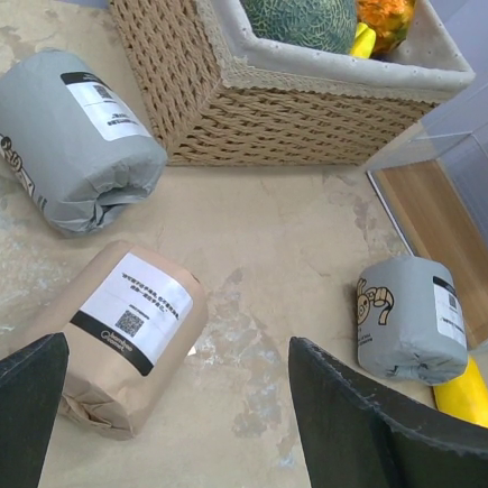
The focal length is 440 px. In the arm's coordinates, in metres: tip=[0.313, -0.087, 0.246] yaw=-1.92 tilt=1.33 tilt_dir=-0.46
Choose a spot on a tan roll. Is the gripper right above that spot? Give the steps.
Tan roll: pixel (131, 314)
Spot straight below the gripper: (79, 410)
Error right in the picture: about 0.022 m
Error up in the picture: about 0.058 m
Picture right, in the arm's axes = (cos(yaw), sin(yaw)) = (cos(-1.92), sin(-1.92)) = (-0.342, -0.940)
Picture up, in the arm's axes = (-sin(yaw), cos(yaw)) = (0.940, -0.342)
Move = error right * picture right + error up * picture up = 0.022 * (-0.342, -0.940) + 0.058 * (0.940, -0.342) = (0.047, -0.041) m
Target = tip + move = (0.313, -0.087) + (0.047, -0.041) = (0.360, -0.128) m
Distance to move = sqrt(0.047^2 + (-0.041)^2) = 0.062 m
Lined up (within 0.02 m)? 0.062 >= 0.02, so no
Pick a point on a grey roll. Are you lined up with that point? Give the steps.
Grey roll: pixel (84, 157)
Spot straight below the gripper: (79, 410)
Error right in the picture: about -0.022 m
Error up in the picture: about 0.179 m
Picture right, in the arm's axes = (cos(yaw), sin(yaw)) = (cos(-1.92), sin(-1.92)) = (-0.342, -0.940)
Picture up, in the arm's axes = (-sin(yaw), cos(yaw)) = (0.940, -0.342)
Move = error right * picture right + error up * picture up = -0.022 * (-0.342, -0.940) + 0.179 * (0.940, -0.342) = (0.176, -0.041) m
Target = tip + move = (0.313, -0.087) + (0.176, -0.041) = (0.489, -0.128) m
Distance to move = sqrt(0.176^2 + (-0.041)^2) = 0.181 m
Lined up (within 0.02 m)? 0.181 >= 0.02, so no
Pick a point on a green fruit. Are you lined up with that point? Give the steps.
Green fruit: pixel (321, 25)
Spot straight below the gripper: (79, 410)
Error right in the picture: about 0.152 m
Error up in the picture: about 0.327 m
Picture right, in the arm's axes = (cos(yaw), sin(yaw)) = (cos(-1.92), sin(-1.92)) = (-0.342, -0.940)
Picture up, in the arm's axes = (-sin(yaw), cos(yaw)) = (0.940, -0.342)
Move = error right * picture right + error up * picture up = 0.152 * (-0.342, -0.940) + 0.327 * (0.940, -0.342) = (0.255, -0.255) m
Target = tip + move = (0.313, -0.087) + (0.255, -0.255) = (0.568, -0.342) m
Distance to move = sqrt(0.255^2 + (-0.255)^2) = 0.361 m
Lined up (within 0.02 m)? 0.361 >= 0.02, so no
